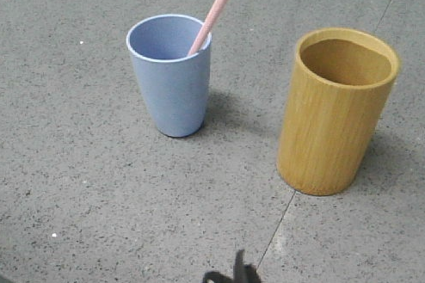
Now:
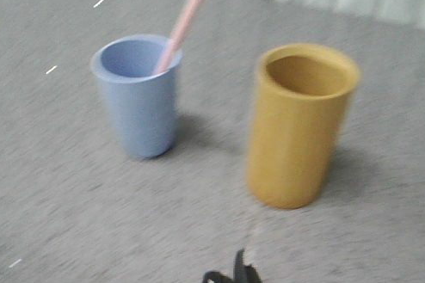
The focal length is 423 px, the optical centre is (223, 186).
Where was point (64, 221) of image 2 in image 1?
[98, 198]
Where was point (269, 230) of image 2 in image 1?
[301, 217]
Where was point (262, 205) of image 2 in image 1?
[294, 190]
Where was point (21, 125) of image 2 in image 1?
[54, 98]
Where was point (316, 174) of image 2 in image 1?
[353, 161]
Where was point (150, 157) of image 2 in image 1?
[182, 137]
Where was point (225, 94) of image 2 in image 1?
[258, 72]
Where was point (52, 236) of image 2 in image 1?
[86, 213]
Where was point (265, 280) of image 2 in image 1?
[296, 267]
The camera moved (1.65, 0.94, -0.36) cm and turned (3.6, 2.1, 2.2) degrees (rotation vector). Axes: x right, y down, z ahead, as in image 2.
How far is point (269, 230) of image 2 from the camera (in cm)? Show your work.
Match in image 1: (301, 217)
Lens distortion: small
With the camera's turn undone = (301, 217) rotated by (-3.6, -2.1, -2.2) degrees = (287, 241)
Disparity in x = 287 - 269 = 18 px
Pixels from centre = 287 - 223 = 64 px
Depth = (focal length * move right - pixels from centre * move ahead) / disparity = (423 * 1.65 - 64 * (-0.36)) / 18 = (697.95 - (-23.04)) / 18 = 720.99 / 18 = 40.1 cm
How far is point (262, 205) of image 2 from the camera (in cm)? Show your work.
Match in image 1: (294, 190)
Lens distortion: small
With the camera's turn undone = (294, 190) rotated by (-3.6, -2.1, -2.2) degrees = (279, 214)
Disparity in x = 279 - 262 = 17 px
Pixels from centre = 279 - 223 = 56 px
Depth = (focal length * move right - pixels from centre * move ahead) / disparity = (423 * 1.65 - 56 * (-0.36)) / 17 = (697.95 - (-20.16)) / 17 = 718.11 / 17 = 42.2 cm
